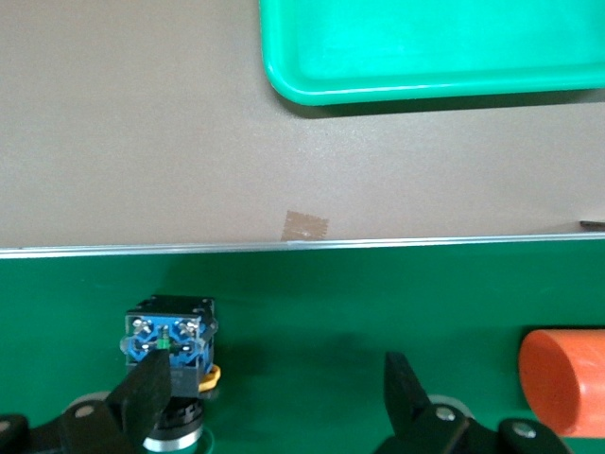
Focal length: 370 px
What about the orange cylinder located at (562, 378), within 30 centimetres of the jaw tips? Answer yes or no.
yes
